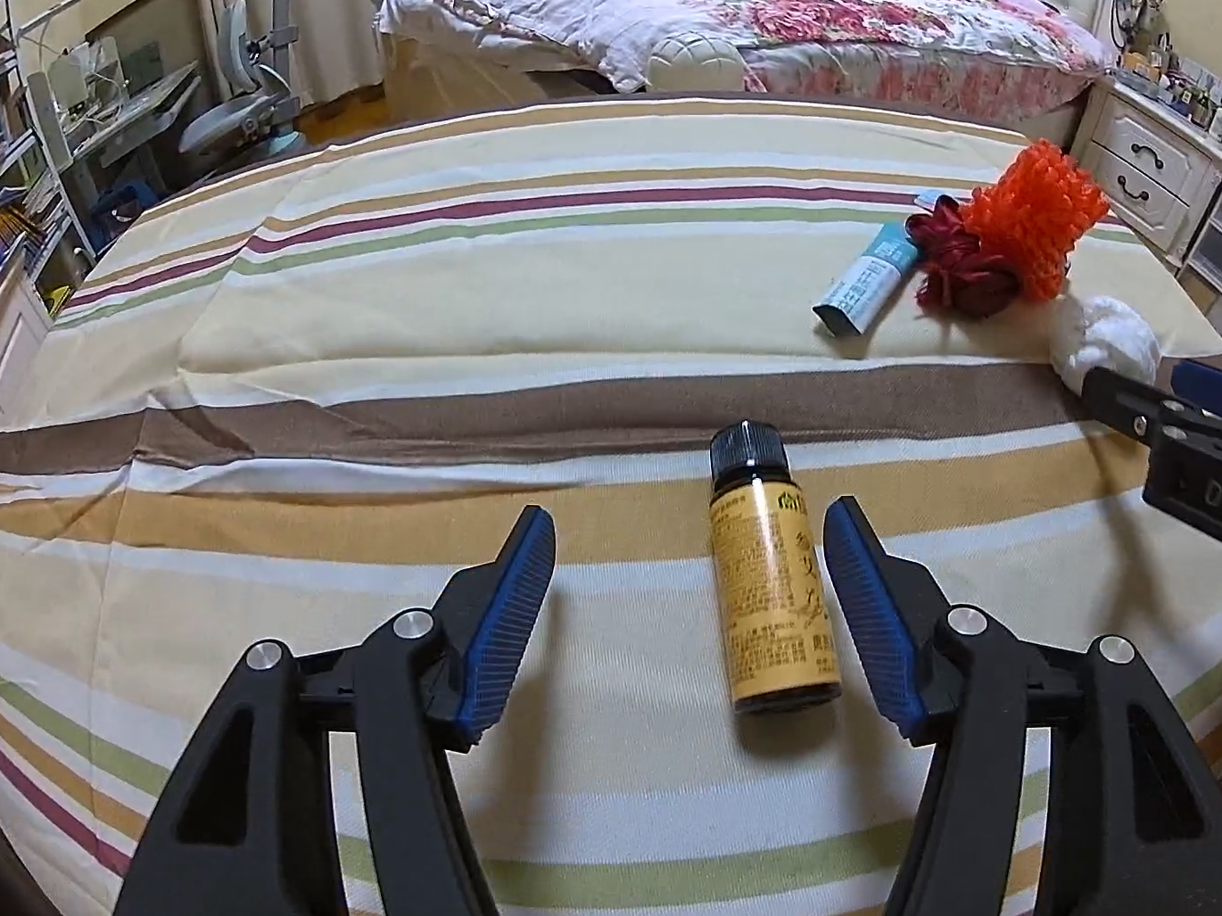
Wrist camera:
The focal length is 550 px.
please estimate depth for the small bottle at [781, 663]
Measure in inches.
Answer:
3.8 inches
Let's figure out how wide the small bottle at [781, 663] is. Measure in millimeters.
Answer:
23 millimeters
